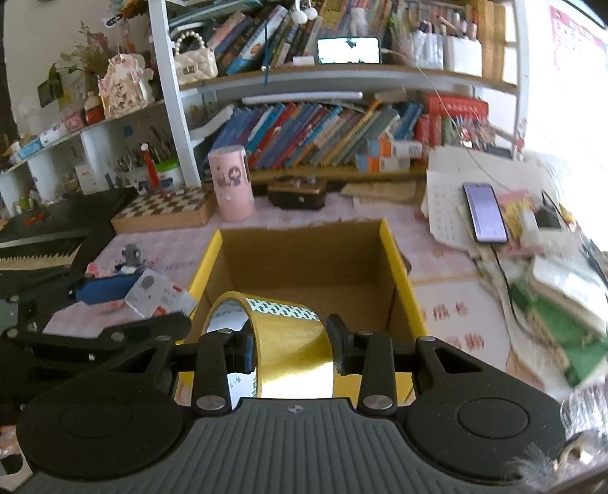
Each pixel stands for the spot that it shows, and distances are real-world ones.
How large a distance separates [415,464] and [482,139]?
0.858 m

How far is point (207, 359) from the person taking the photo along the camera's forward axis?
7.8cm

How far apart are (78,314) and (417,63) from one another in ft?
2.994

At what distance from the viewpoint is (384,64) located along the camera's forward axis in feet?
1.835

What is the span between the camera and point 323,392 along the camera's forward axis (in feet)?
0.357

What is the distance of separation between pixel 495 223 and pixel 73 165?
1570 millimetres

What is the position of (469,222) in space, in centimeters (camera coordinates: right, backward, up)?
(34.9, -48.2, 5.8)

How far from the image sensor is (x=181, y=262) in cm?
54.1

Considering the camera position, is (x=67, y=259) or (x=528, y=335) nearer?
(x=528, y=335)

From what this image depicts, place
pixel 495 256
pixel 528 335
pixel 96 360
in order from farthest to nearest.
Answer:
pixel 495 256 → pixel 528 335 → pixel 96 360

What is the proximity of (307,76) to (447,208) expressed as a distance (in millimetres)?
470

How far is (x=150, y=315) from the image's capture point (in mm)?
157

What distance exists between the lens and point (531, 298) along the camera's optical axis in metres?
0.313

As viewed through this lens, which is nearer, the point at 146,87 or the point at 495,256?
the point at 495,256

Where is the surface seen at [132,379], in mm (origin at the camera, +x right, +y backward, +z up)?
(-40, -58, -32)

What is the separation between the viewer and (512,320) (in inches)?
12.74

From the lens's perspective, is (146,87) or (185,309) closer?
(185,309)

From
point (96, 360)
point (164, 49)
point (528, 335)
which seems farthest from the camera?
point (164, 49)

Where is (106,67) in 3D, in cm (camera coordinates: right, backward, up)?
(-61.5, -63.3, 60.9)

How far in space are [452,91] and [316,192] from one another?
26.19 inches

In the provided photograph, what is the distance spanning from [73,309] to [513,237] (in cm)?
89.4

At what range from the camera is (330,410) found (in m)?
0.055

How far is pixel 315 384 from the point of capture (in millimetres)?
108
